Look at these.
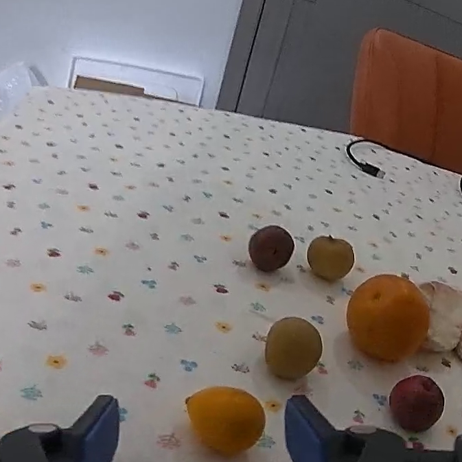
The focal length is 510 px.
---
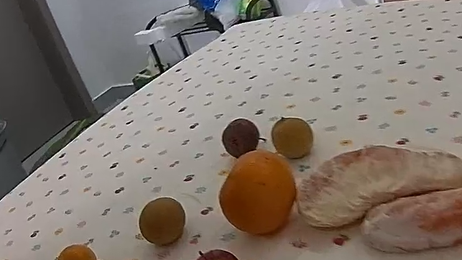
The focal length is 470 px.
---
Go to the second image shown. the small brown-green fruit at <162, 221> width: 2.7 centimeters.
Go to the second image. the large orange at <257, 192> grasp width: 3.7 centimeters.
